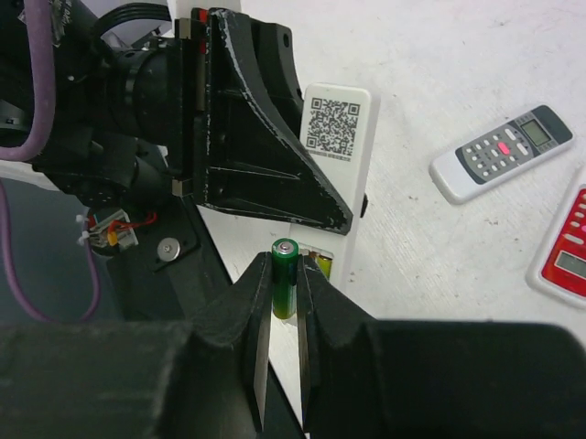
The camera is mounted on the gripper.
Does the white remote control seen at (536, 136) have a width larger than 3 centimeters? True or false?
true
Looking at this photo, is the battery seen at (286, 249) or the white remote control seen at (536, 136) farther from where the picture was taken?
the white remote control
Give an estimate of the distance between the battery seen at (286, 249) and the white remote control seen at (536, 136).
33.8 centimeters
